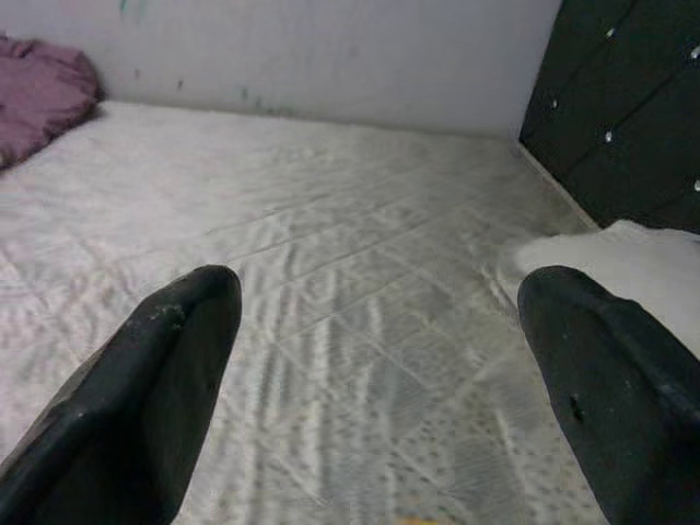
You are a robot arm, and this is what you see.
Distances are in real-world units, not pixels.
Operator: Between pixel column 18, row 82 and pixel column 27, row 162, how far is it?
Robot: ~34 cm
Operator: From the camera, how far is pixel column 434, row 411?
Robot: ~52 cm
Operator: Who's farther from the camera here, pixel column 18, row 82 or pixel column 321, row 400?
Robot: pixel column 18, row 82
